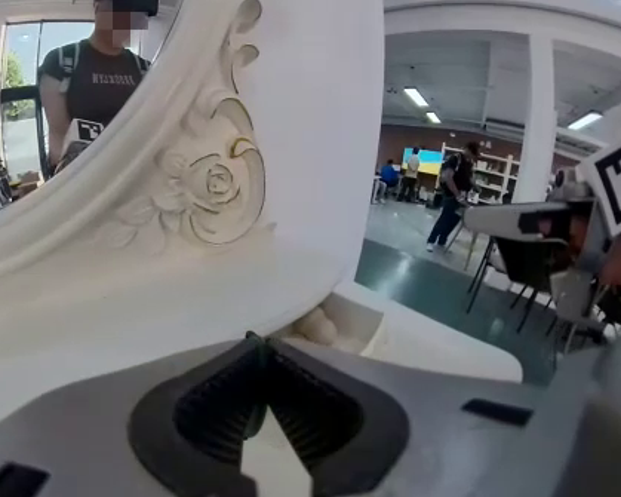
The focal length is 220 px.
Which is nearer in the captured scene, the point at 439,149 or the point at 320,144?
the point at 320,144

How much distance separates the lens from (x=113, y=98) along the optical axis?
12.0 cm

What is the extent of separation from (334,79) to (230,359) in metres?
0.533

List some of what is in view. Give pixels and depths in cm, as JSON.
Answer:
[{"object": "drawer", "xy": [360, 328], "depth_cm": 27.6}]

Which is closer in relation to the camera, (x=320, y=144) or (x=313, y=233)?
(x=320, y=144)

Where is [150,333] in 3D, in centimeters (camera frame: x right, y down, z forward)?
(-12.4, 7.2, 14.5)

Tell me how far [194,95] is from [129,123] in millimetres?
71

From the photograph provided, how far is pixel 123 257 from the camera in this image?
0.175 meters

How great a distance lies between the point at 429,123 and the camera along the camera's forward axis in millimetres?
4101

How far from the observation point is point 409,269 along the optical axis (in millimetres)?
2325

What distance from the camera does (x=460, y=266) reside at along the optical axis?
2.554 meters

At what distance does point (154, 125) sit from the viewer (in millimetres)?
146

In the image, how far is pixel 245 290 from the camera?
8.80 inches

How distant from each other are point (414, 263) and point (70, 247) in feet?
8.916

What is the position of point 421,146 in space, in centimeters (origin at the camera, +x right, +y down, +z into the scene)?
(235.9, -202.3, 425.3)

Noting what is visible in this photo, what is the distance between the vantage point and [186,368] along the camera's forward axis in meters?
0.073

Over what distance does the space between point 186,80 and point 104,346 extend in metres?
0.242

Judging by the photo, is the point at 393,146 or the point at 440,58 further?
the point at 393,146
